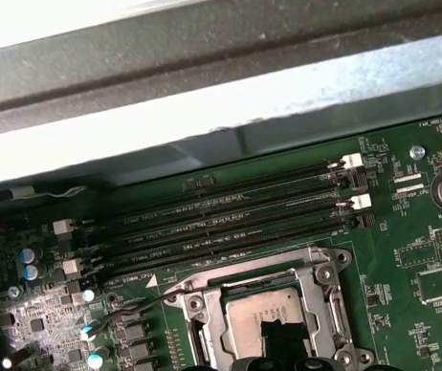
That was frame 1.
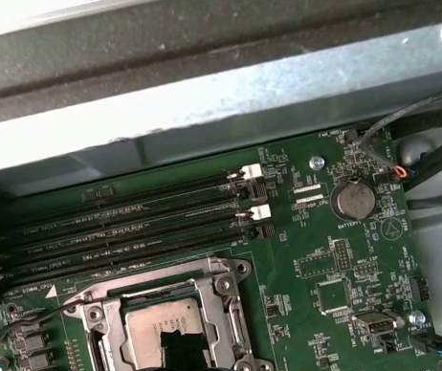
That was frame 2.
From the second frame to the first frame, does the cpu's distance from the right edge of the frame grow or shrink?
shrink
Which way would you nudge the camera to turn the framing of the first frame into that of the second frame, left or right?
right
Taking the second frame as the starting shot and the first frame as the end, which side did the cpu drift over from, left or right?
left
